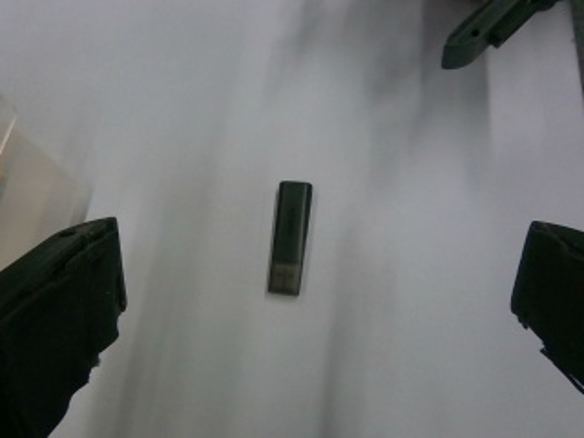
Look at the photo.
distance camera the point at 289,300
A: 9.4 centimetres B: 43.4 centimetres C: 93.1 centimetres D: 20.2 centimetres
D
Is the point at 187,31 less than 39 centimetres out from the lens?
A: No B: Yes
B
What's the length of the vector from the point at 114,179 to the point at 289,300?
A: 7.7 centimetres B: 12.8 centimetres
B
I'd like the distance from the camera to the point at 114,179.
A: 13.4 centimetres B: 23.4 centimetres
B
